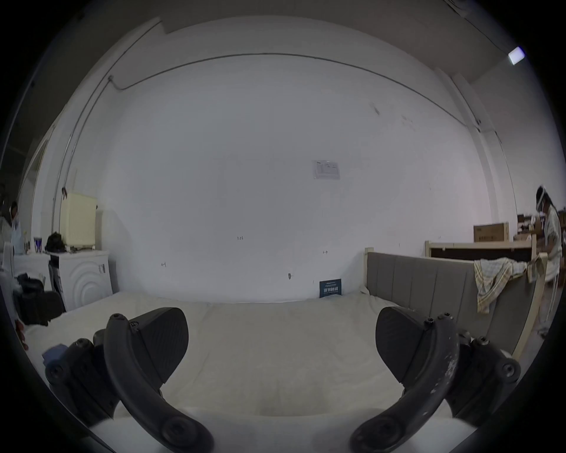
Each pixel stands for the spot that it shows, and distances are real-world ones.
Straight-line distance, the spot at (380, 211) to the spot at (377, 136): 0.77 m.
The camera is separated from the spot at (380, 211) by 1.28 m.
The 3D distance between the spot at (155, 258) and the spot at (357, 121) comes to 2.18 m.
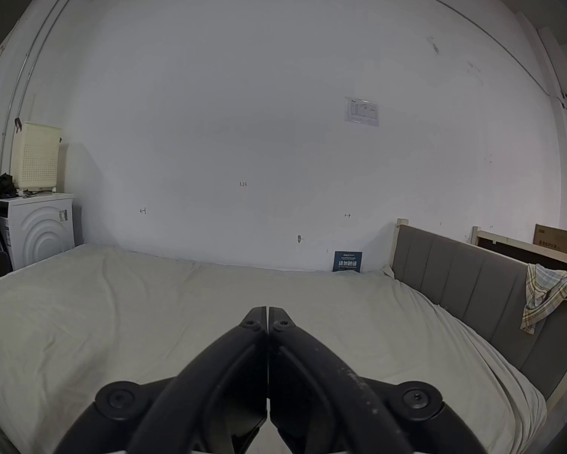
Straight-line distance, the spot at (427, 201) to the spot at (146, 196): 1.81 m.
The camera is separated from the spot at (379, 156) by 1.16 m.
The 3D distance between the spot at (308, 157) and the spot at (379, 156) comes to 0.44 m.
